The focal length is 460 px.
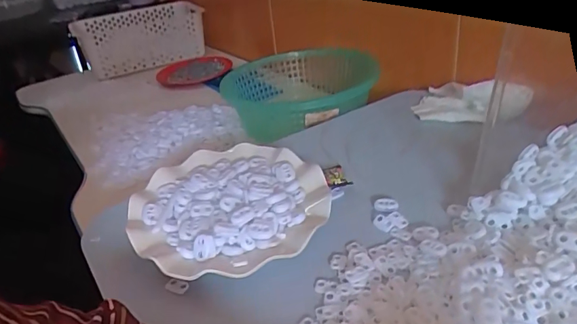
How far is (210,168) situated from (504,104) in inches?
13.10

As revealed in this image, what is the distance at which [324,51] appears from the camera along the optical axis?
0.767 metres

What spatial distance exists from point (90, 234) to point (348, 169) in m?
0.265

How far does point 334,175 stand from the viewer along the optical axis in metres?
0.449

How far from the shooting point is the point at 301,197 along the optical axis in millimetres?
427

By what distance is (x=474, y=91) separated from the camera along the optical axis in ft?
1.731

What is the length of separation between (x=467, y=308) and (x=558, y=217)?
115mm

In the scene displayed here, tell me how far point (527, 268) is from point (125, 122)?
0.698m

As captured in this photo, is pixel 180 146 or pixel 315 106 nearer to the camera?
pixel 315 106

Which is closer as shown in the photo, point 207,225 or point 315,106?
point 207,225

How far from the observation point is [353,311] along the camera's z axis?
0.322 meters

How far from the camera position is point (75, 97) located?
916 mm

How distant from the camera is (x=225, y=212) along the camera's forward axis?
40.2 cm

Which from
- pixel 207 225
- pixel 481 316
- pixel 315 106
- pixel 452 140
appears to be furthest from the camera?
pixel 315 106

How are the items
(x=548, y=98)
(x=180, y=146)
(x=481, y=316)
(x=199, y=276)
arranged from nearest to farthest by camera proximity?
(x=481, y=316) < (x=199, y=276) < (x=548, y=98) < (x=180, y=146)

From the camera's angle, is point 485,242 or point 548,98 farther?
point 548,98

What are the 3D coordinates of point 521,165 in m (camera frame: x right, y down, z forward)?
(0.198, 0.003, 0.388)

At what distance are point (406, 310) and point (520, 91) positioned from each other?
0.316m

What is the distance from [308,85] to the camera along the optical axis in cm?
78.4

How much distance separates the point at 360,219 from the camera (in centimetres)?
41.2

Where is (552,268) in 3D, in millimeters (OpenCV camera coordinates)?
(180, 73, 311)

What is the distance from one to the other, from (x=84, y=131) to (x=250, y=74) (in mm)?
332

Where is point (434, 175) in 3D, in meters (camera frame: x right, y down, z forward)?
(0.158, 0.015, 0.495)
